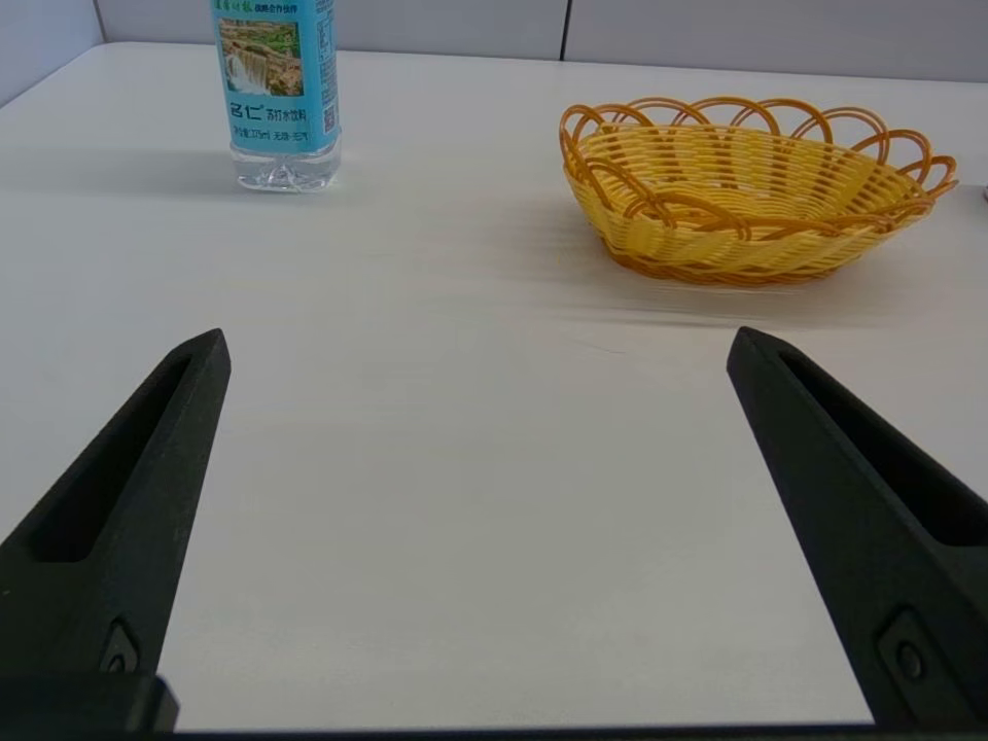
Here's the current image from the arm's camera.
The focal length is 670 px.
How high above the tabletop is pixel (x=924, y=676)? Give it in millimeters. 102 mm
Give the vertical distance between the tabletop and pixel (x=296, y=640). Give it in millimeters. 0 mm
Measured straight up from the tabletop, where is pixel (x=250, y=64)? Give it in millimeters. 70 mm
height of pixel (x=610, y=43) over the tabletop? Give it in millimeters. 17 mm
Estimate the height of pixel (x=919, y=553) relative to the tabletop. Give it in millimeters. 111 mm
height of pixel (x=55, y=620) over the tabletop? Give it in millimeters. 110 mm
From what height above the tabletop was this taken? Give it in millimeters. 172 mm
